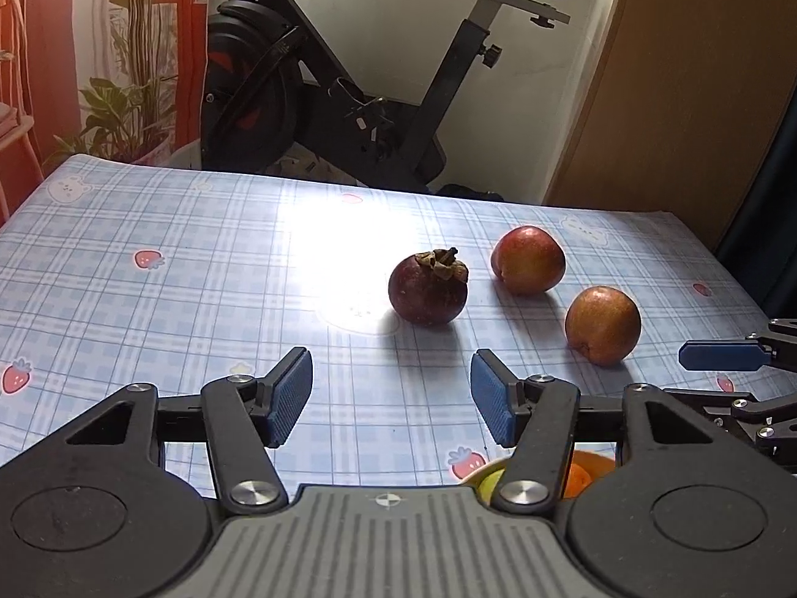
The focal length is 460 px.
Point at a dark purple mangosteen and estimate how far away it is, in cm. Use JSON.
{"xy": [427, 288], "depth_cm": 32.7}
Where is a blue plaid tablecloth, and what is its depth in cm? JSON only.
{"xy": [153, 312], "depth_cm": 31.3}
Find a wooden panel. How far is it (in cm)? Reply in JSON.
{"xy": [704, 18], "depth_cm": 47.0}
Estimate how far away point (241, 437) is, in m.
0.072
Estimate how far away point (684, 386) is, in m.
0.338
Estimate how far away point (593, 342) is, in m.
0.326
